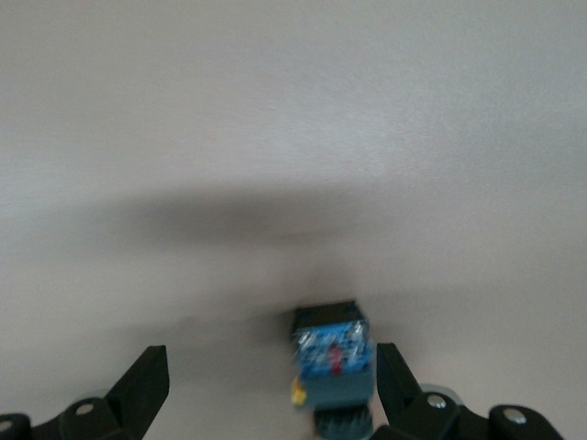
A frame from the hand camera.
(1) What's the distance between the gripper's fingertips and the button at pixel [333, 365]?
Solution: roughly 1.2 inches
